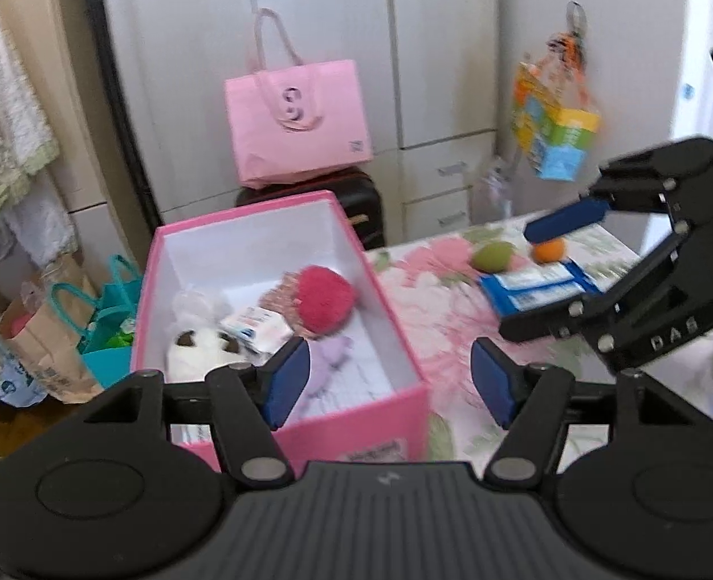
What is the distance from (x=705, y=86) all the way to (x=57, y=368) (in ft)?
5.281

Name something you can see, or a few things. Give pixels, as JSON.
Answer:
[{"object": "orange ball", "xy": [549, 250]}]

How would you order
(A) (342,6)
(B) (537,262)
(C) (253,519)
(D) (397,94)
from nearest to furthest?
(C) (253,519)
(B) (537,262)
(A) (342,6)
(D) (397,94)

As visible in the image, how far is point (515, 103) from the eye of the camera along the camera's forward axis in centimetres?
98.7

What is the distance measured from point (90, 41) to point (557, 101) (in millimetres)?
1240

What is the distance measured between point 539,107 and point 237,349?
0.874m

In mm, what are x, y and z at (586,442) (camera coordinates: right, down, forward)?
(193, 136, 309)

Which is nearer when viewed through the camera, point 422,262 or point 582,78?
point 422,262

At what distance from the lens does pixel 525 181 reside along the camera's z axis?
118.6 centimetres

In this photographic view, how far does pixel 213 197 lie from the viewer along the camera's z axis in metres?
1.060

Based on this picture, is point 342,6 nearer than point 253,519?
No

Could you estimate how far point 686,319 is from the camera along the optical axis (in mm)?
121

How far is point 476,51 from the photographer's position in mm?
1057

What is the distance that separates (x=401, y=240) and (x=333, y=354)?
3.387 feet

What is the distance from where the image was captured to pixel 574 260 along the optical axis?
0.504 m

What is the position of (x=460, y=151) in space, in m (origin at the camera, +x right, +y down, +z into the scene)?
(0.323, -0.429, 1.254)

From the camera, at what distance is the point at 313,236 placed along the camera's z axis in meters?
0.489

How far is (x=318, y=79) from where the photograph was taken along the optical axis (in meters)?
0.892
